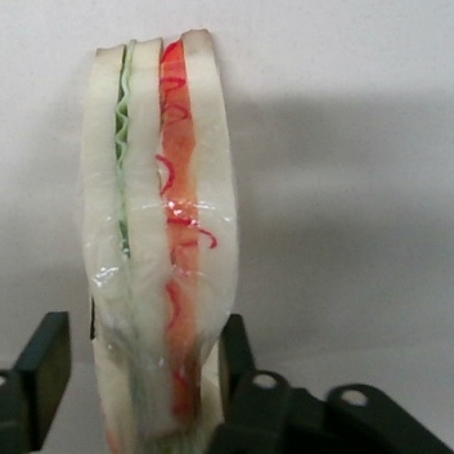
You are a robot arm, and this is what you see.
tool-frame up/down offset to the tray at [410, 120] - up by 7 centimetres
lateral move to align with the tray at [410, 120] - right by 11 centimetres
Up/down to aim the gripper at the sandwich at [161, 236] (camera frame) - up
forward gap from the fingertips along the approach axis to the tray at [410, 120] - 5 centimetres
